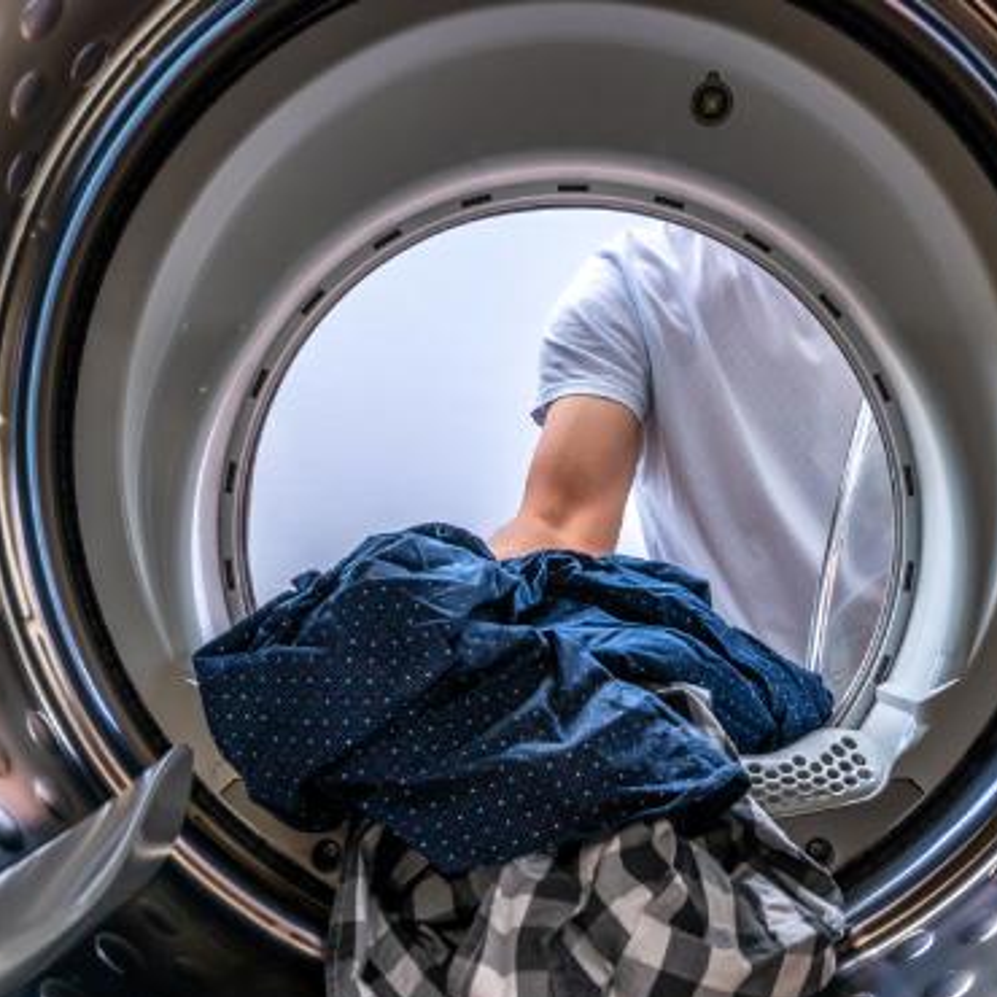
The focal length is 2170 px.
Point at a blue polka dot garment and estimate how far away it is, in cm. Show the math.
Pixel: (491, 696)
Endpoints: (200, 685), (825, 701)
Apparent size = √((825 − 200)² + (701 − 685)²) = 625 px
True size ≈ 41.7 cm
Distance = focal length × true size / apparent size = 2170 × 41.7 / 625 = 144.8 cm
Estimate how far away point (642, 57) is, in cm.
160.9
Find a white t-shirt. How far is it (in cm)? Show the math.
Pixel: (728, 429)
Endpoints: (615, 241), (858, 661)
Apparent size = √((858 − 615)² + (661 − 241)²) = 485 px
True size ≈ 48.3 cm
Distance = focal length × true size / apparent size = 2170 × 48.3 / 485 = 216.1 cm
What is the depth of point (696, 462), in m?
2.17
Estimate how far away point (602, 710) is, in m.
1.45
